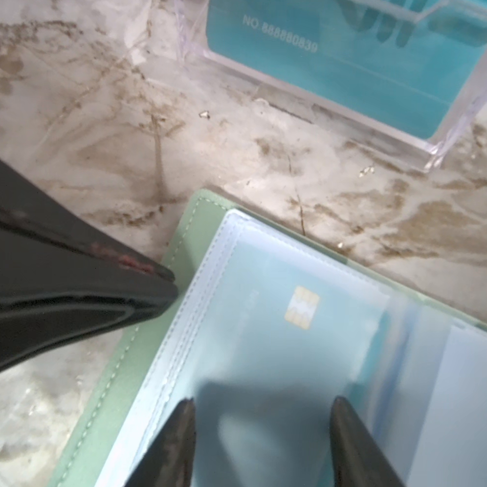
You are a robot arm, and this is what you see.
> Which side, right or left, should the arm veer to avoid clipping the card holder at pixel (110, 397)?
right
> If the goal is to get the card holder at pixel (110, 397) farther from the photo's vertical midline, should I tap its right or left side?
right
